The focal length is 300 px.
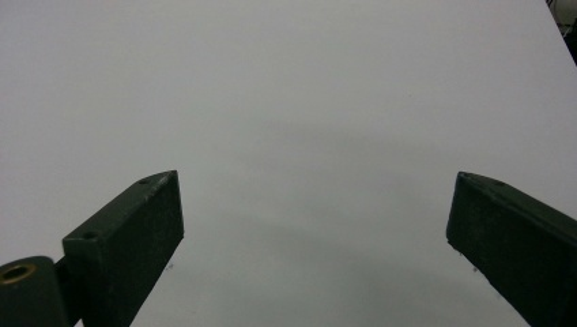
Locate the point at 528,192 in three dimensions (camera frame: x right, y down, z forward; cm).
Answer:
(12.0, 1.4, 14.6)

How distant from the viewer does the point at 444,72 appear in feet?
0.673

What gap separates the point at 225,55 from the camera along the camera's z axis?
0.727 feet

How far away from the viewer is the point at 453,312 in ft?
0.374

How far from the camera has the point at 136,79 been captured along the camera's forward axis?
0.205 m

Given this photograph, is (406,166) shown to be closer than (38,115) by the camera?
Yes

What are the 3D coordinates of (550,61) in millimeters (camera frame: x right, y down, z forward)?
(190, -74, 212)

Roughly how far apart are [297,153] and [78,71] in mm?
176

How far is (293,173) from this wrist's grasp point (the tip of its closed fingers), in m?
0.043

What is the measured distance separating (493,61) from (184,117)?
220 millimetres

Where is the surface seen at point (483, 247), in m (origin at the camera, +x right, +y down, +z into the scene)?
(0.054, 0.023, 0.081)

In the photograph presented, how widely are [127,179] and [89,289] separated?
111 mm

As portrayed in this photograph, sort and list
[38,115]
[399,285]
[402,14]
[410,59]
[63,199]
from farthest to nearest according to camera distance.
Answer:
[402,14]
[410,59]
[38,115]
[63,199]
[399,285]

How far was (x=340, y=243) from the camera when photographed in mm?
132

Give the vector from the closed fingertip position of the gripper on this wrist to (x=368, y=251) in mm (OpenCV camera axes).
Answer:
(26, 30, 17)

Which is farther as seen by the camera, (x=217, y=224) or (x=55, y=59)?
(x=55, y=59)

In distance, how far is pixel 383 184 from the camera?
0.150m

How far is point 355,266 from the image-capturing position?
0.125 meters

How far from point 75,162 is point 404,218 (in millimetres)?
175

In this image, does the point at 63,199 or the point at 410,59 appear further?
the point at 410,59

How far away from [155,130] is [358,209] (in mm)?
125

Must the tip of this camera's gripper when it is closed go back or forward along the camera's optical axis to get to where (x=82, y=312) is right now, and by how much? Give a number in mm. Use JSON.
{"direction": "back", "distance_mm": 57}

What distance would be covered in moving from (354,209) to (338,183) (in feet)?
0.053

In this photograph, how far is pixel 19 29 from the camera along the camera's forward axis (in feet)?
0.816

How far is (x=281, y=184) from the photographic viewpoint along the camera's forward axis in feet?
0.495

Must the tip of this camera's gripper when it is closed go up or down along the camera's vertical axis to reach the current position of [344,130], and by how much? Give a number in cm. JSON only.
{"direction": "up", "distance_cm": 2.8}

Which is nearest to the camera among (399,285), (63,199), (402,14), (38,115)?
(399,285)
